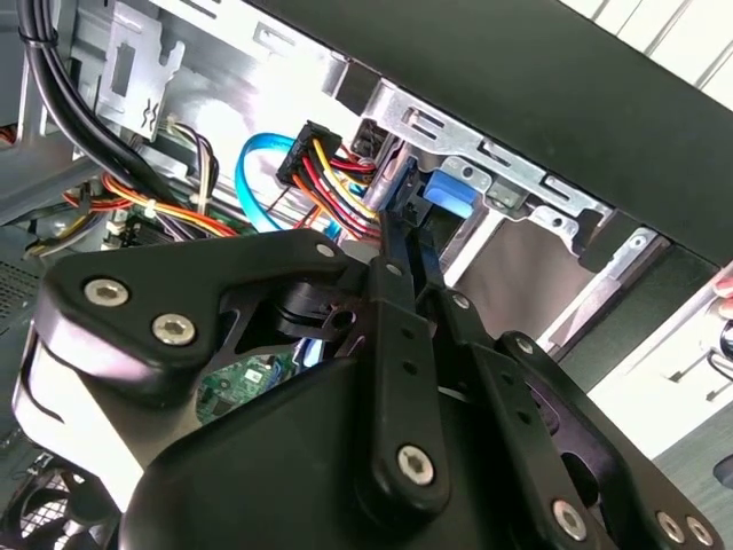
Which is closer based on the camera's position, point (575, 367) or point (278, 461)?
point (278, 461)

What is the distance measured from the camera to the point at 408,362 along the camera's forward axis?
0.282 ft

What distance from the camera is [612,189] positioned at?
13.1 centimetres

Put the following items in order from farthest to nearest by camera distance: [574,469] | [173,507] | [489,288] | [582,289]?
[489,288] → [582,289] → [574,469] → [173,507]

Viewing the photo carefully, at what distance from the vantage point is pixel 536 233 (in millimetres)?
251

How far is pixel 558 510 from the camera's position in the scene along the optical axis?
0.215ft

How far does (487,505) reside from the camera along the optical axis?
0.072m

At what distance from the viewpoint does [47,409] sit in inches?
3.00

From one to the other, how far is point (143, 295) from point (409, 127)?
0.290 ft

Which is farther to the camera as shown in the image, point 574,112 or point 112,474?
point 574,112

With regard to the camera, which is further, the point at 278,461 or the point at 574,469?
the point at 574,469

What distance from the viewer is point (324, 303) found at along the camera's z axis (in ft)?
0.372

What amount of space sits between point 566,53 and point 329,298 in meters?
0.087

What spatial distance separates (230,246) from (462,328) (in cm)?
5.9

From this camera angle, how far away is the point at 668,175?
12.7 centimetres

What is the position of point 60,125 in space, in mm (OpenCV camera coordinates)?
(-125, -60, 183)

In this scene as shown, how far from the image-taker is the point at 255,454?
0.063m

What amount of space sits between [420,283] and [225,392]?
32.4 cm

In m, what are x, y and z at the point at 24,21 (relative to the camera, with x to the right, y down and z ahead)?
(-0.116, -0.086, 0.153)

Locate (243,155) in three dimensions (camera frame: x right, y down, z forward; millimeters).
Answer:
(-46, -44, 170)

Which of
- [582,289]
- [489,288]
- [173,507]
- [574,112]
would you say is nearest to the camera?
[173,507]

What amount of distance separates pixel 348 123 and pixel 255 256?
218 millimetres
